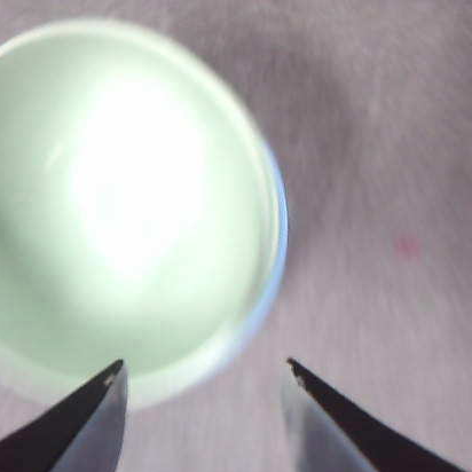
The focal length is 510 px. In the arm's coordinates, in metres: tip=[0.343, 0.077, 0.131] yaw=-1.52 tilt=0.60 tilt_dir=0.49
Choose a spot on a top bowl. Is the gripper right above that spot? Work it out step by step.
Top bowl: at (101, 195)
Where the gripper would land: (273, 368)
Error right in the picture ~ -0.080 m
Error up in the picture ~ 0.082 m
Picture right, in the arm's axes = (cos(yaw), sin(yaw)) = (cos(-1.52), sin(-1.52)) = (0.051, -0.999)
Picture up, in the arm's axes = (-sin(yaw), cos(yaw)) = (0.999, 0.051)
Move = error right * picture right + error up * picture up = -0.080 * (0.051, -0.999) + 0.082 * (0.999, 0.051) = (0.078, 0.084) m
Target = tip + move = (0.343, 0.077) + (0.078, 0.084) = (0.421, 0.161) m
Length of the move = sqrt(0.078**2 + 0.084**2) = 0.115 m
Lined up (within 0.02 m)? 0.115 >= 0.02, so no
